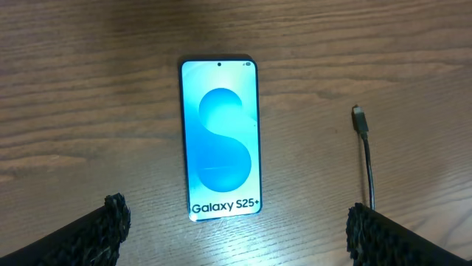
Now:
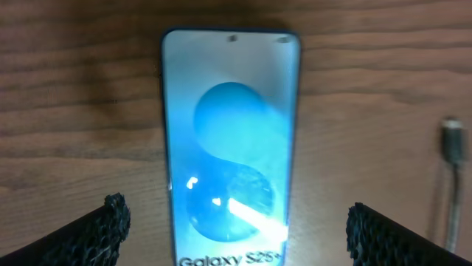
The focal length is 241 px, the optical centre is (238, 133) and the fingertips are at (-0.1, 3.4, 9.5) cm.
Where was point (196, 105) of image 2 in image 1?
[201, 102]
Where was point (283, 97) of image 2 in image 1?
[251, 96]
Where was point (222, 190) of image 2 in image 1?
[219, 156]
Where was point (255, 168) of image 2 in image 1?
[238, 140]
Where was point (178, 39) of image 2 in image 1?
[190, 66]
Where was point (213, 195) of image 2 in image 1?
[214, 160]
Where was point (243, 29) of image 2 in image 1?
[224, 59]
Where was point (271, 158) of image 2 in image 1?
[247, 133]
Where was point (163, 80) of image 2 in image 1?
[181, 88]
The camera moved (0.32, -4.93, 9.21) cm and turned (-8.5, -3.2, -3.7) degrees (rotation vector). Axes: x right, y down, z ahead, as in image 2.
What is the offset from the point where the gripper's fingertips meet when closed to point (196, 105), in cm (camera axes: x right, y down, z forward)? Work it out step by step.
Same point in image 1: (201, 102)
Lens distortion: small
Corrected for the turn = (201, 102) rotated by (8.5, 3.2, 3.7) degrees = (217, 63)
Parallax in y = 63 − 105 = -42 px
Pixels from centre = 63 − 133 = -70 px
Depth = (focal length × move down − pixels from centre × move ahead) / parallax = (241 × (-4.93) − (-70) × 9.21) / (-42) = (-1188.13 − (-644.7)) / (-42) = -543.43 / (-42) = 12.9 cm
Right of the camera = (x − centre x) × depth / focal length = (196 − 238) × 12.9 / 241 = -2.2 cm
Down from the camera = (y − centre y) × depth / focal length = (105 − 133) × 12.9 / 241 = -1.5 cm
Offset = (right, down, depth) − fingertips = (-2.2, -1.5, 12.9) − (-0.1, 3.4, 9.5) = (-2.1, -4.9, 3.4) cm
Between the fingers? no
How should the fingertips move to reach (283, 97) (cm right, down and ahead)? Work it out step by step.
Same point in image 1: (251, 96)
Lens distortion: small
Corrected for the turn = (251, 96) rotated by (8.5, 3.2, 3.7) degrees = (269, 59)
Parallax in y = 59 − 97 = -38 px
Pixels from centre = 59 − 133 = -74 px
Depth = (focal length × move down − pixels from centre × move ahead) / parallax = (241 × (-4.93) − (-74) × 9.21) / (-38) = (-1188.13 − (-681.54)) / (-38) = -506.59 / (-38) = 13.3 cm
Right of the camera = (x − centre x) × depth / focal length = (283 − 238) × 13.3 / 241 = 2.5 cm
Down from the camera = (y − centre y) × depth / focal length = (97 − 133) × 13.3 / 241 = -2.0 cm
Offset = (right, down, depth) − fingertips = (2.5, -2.0, 13.3) − (-0.1, 3.4, 9.5) = (2.6, -5.4, 3.8) cm
Between the fingers? no
